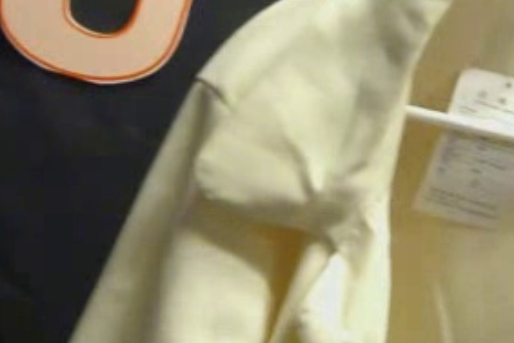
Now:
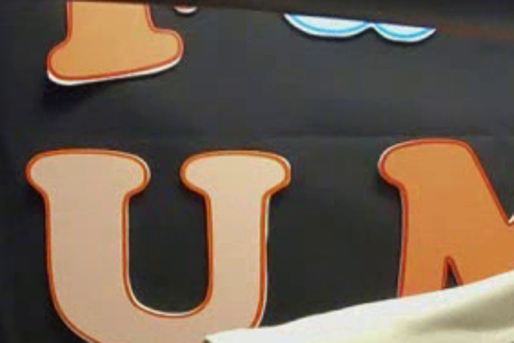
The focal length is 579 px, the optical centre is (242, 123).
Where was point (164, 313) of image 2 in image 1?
[89, 31]
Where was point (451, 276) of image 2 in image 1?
hidden
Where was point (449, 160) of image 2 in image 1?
out of view
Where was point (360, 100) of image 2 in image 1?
out of view
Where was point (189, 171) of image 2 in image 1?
out of view
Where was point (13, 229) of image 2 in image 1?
out of view
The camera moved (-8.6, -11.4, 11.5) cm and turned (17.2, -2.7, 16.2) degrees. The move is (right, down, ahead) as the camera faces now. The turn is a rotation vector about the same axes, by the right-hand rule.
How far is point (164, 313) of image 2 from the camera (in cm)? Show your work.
In image 1: (89, 31)
Lens distortion: too large to triangulate
Depth ≈ 67.0 cm
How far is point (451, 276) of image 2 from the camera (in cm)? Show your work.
In image 1: hidden, so can't triangulate
Depth ≈ 66.9 cm
